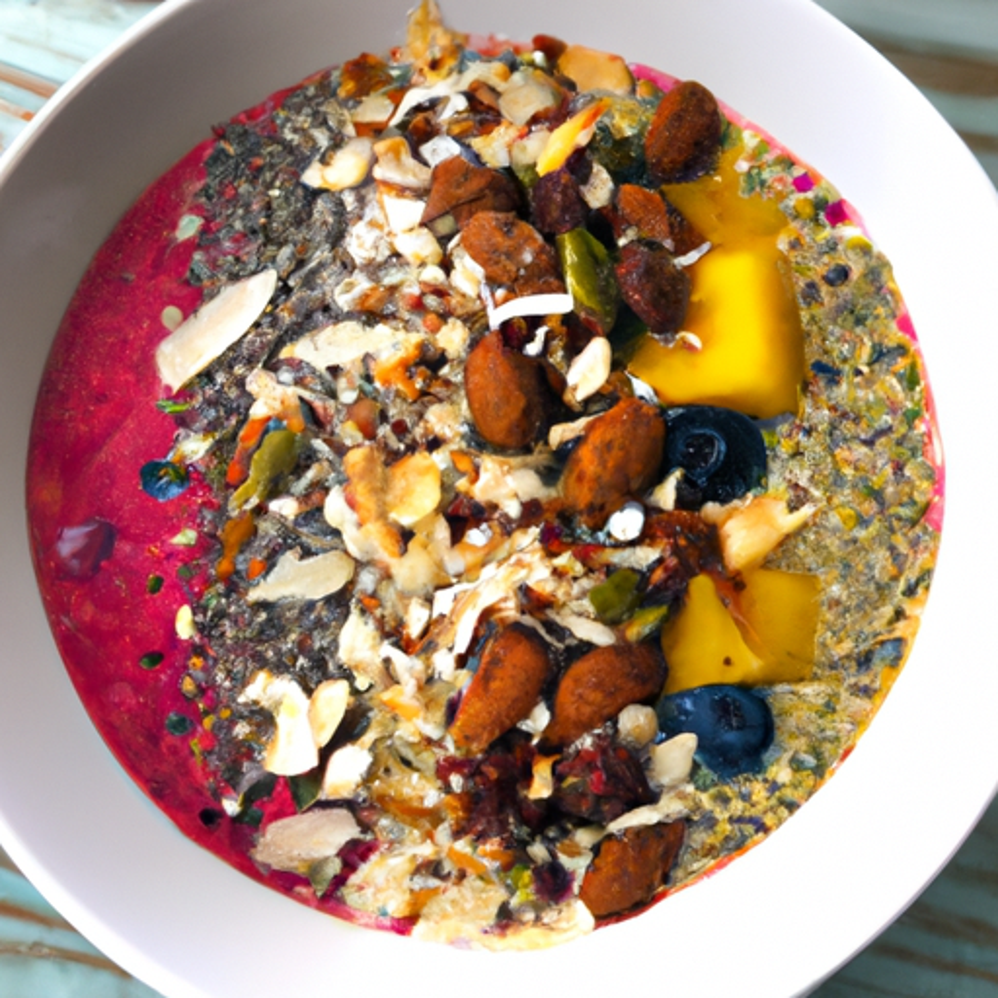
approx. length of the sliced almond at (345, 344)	19 millimetres
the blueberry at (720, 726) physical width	17 millimetres
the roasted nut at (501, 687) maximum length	19 millimetres
